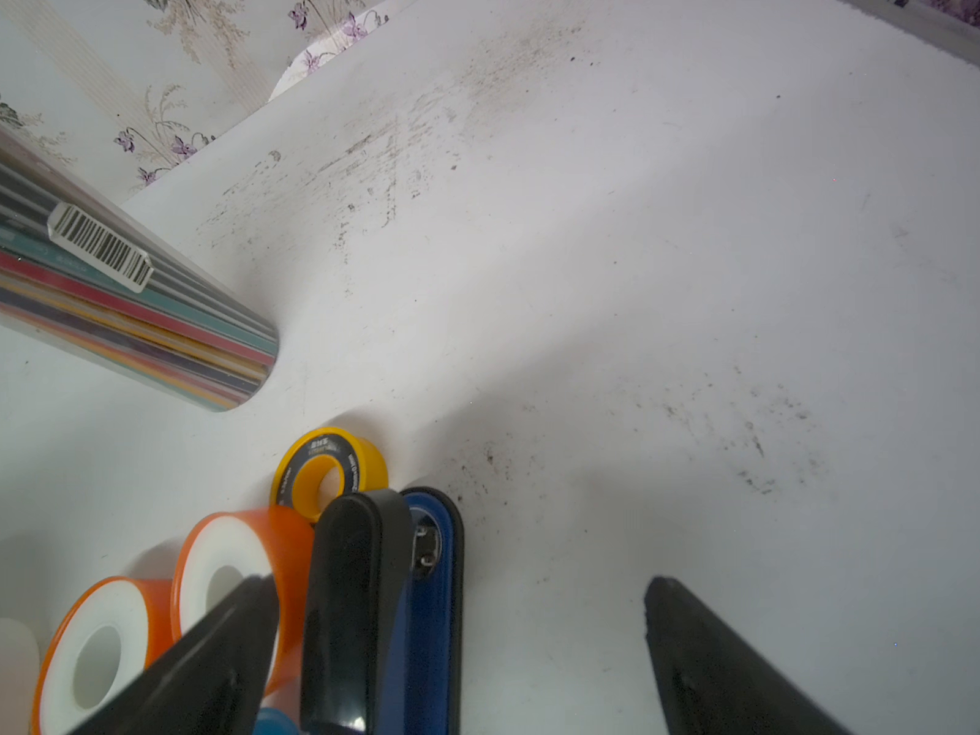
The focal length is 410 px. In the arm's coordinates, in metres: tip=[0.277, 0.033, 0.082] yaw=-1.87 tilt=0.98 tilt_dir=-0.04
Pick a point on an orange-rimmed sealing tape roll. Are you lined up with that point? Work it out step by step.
Orange-rimmed sealing tape roll: at (241, 544)
Spot straight below the gripper: (524, 597)
Offset right in the image ≈ -0.110 m
Offset up in the image ≈ 0.016 m
Image right, in the arm's axes = (cos(yaw), sin(yaw)) = (cos(-1.87), sin(-1.87)) = (-0.295, -0.956)
Image up, in the arm's axes = (-sin(yaw), cos(yaw)) = (0.956, -0.295)
Move = offset right × image right + offset up × image up = -0.110 × (-0.295, -0.956) + 0.016 × (0.956, -0.295) = (0.048, 0.100) m
New position = tip + move = (0.277, 0.033) + (0.048, 0.100) = (0.325, 0.133) m
Length of the move = √(0.048² + 0.100²) = 0.111 m
Lined up (within 0.02 m)? 0.111 ≥ 0.02, so no
